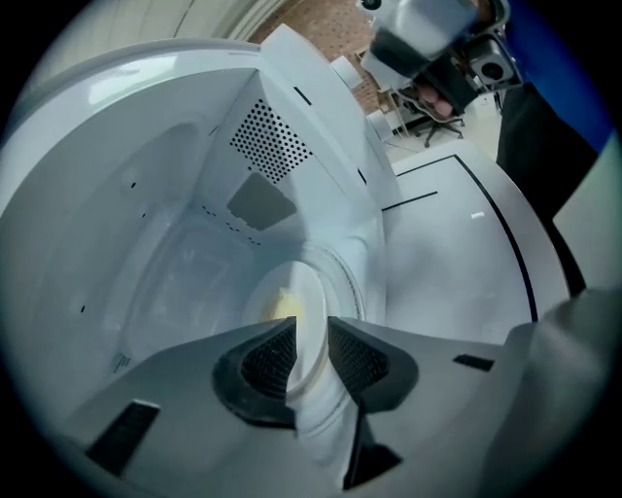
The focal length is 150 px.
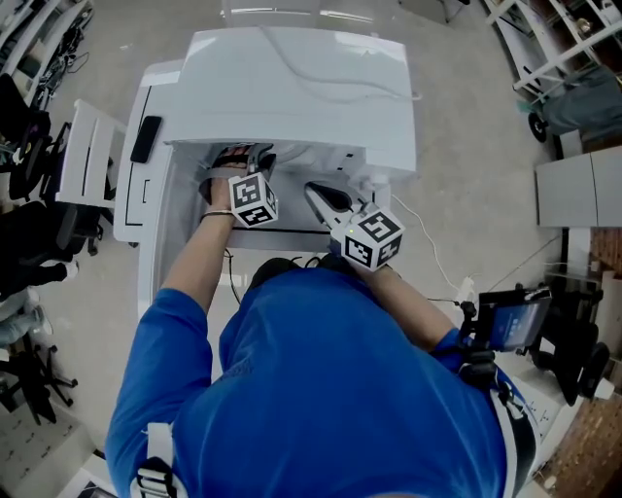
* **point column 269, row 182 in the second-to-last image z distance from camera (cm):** 15
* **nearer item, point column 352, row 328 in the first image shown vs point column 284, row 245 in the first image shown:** point column 352, row 328 in the first image shown
